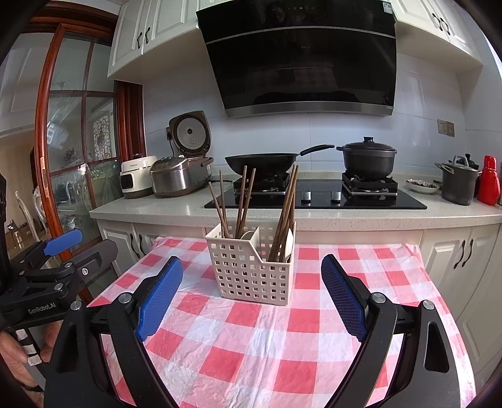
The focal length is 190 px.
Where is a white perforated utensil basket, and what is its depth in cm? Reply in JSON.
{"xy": [243, 271], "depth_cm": 32.9}
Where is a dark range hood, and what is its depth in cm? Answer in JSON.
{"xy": [288, 56], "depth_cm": 66.0}
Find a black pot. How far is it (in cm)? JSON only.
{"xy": [368, 160], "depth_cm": 60.1}
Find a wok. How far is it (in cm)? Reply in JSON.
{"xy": [269, 164], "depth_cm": 70.6}
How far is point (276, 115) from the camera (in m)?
0.984
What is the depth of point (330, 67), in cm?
65.9
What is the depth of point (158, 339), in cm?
25.8
